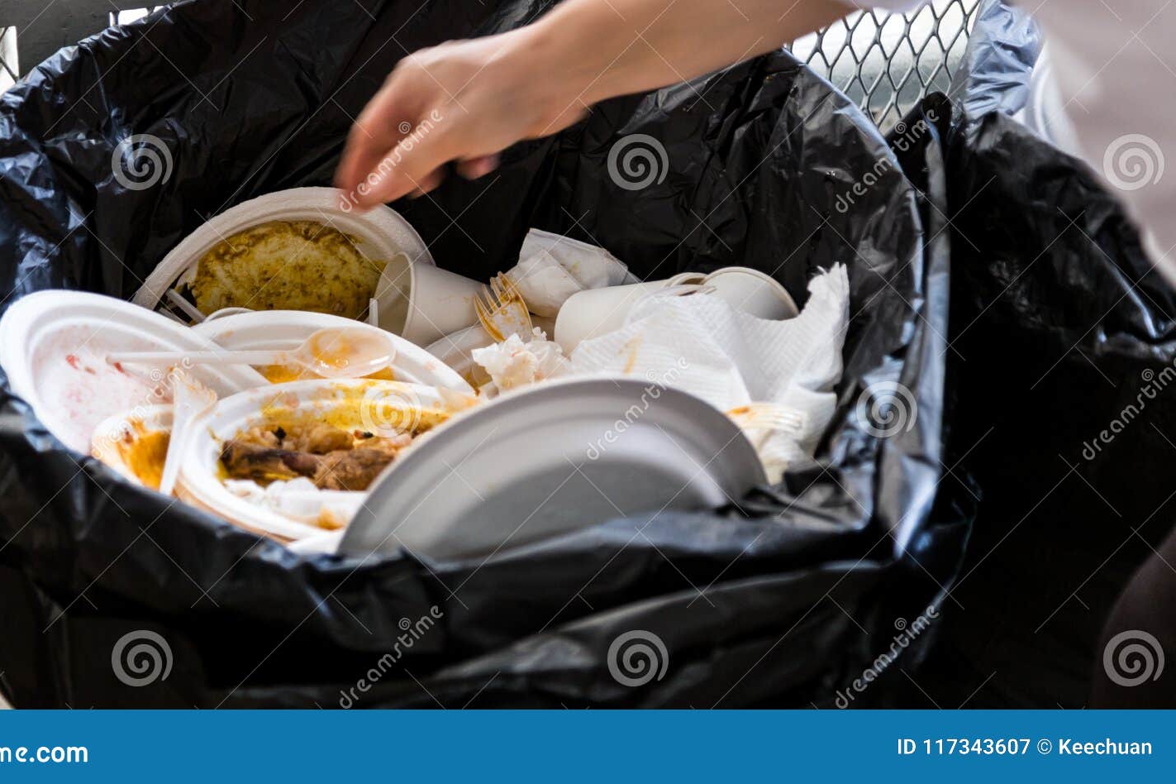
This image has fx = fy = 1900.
- longest dimension the grey plate at 554,470
Answer in cm. Reply in plain English.
- The object referred to as the grey plate at 554,470 is roughly 19.2 centimeters long.
- Tell me the distance from the viewpoint to the grey plate at 554,470. Answer in cm. Reply in plain English.
- The range from the camera to the grey plate at 554,470 is 93.2 centimeters.
- Roughly how long would you say the styrofoam bowl at 285,207 is? Answer in cm. Reply in plain English.
- Judging from the image, the styrofoam bowl at 285,207 is about 18.7 centimeters long.
